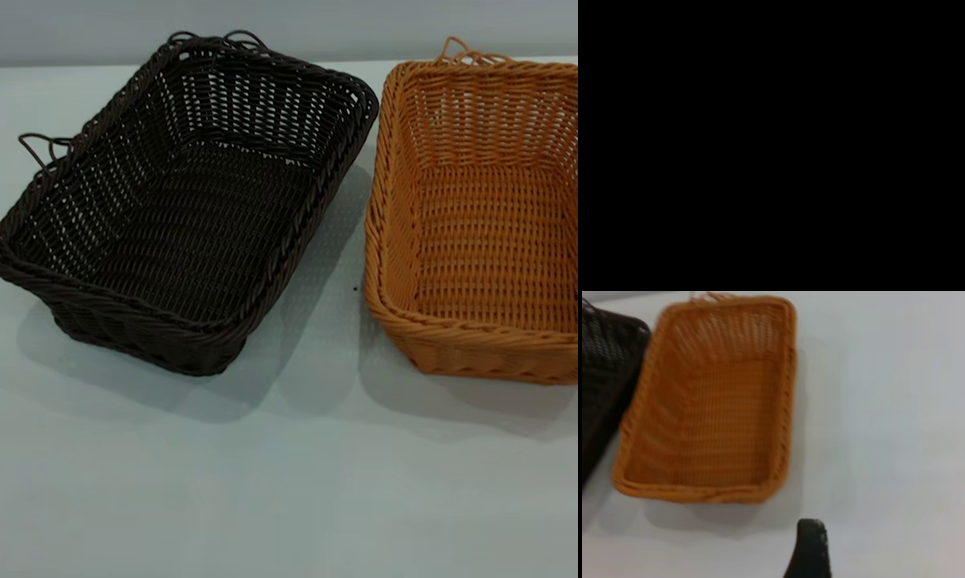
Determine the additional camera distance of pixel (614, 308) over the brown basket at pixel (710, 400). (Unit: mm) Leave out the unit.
190

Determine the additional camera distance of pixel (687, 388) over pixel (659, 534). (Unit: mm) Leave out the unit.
129

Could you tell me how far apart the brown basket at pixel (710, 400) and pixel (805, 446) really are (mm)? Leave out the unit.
163

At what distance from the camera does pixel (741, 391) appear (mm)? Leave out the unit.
616

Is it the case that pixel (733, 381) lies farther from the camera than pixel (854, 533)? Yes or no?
yes

